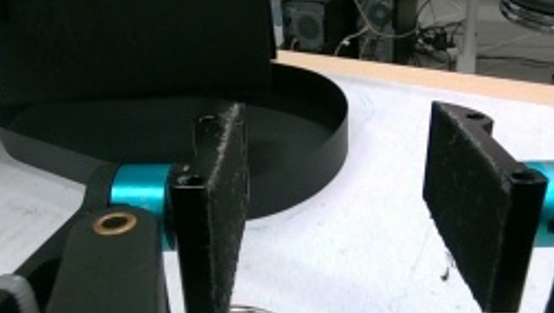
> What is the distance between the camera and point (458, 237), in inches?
3.9
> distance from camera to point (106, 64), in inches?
12.9
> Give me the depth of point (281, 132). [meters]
0.355
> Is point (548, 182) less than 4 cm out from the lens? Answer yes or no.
no
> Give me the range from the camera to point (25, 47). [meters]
0.329
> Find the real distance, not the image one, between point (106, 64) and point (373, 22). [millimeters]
1513
